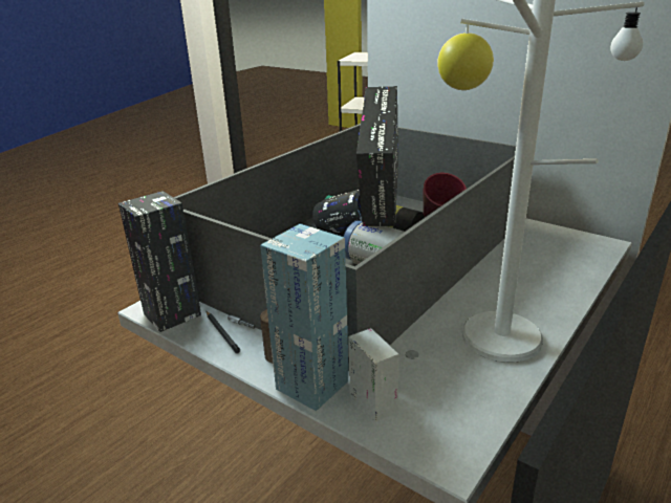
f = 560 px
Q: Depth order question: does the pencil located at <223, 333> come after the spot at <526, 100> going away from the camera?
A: Yes.
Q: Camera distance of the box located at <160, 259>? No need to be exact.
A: 85 cm.
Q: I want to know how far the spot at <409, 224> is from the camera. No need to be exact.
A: 112 cm.
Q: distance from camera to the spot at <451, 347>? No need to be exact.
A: 84 cm.
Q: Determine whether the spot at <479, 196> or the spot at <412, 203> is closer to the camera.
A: The spot at <479, 196>.
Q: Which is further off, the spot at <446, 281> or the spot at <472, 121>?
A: The spot at <472, 121>.
